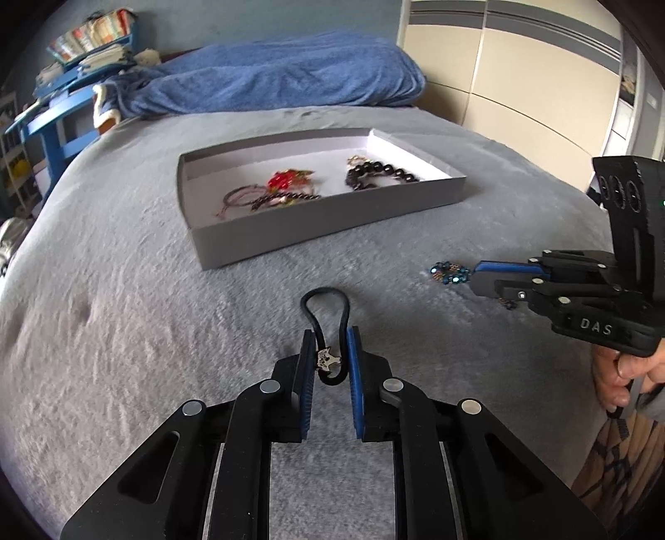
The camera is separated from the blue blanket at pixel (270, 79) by 725 millimeters.
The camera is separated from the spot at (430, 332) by 143 millimeters.
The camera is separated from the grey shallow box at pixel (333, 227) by 198 millimeters.
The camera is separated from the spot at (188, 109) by 667 millimeters.
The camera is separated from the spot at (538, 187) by 414 millimeters.
